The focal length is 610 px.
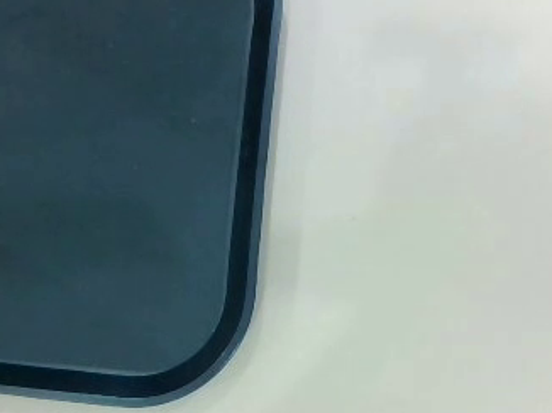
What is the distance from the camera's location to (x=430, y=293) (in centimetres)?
31.3

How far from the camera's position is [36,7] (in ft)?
1.067

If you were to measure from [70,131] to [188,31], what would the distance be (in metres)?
0.083

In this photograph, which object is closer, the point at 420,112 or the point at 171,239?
the point at 171,239

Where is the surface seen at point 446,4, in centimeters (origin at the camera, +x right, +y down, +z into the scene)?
(9.9, -12.4, 34.6)

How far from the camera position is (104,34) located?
1.063ft

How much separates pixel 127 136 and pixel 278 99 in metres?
0.082

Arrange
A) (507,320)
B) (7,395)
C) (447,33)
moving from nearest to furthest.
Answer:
(7,395) → (507,320) → (447,33)

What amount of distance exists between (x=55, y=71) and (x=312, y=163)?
0.150 metres

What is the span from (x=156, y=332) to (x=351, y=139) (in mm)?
143

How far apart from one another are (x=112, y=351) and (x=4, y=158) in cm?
11.9

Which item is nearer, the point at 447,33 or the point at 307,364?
the point at 307,364

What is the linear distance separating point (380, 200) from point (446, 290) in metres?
0.059

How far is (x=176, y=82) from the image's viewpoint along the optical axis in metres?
0.321

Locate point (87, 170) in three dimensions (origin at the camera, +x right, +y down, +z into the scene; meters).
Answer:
(-0.098, -0.021, 0.309)

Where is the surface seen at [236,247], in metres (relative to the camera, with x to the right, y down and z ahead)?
(-0.020, 0.020, 0.304)

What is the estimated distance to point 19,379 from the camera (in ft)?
0.927

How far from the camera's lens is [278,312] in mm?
307

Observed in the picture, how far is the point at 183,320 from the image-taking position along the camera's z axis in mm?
298

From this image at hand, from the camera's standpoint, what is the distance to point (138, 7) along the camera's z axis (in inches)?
12.92

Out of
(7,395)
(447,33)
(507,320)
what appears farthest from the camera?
(447,33)

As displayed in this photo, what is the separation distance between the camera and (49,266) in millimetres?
299

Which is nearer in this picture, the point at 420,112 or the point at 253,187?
the point at 253,187
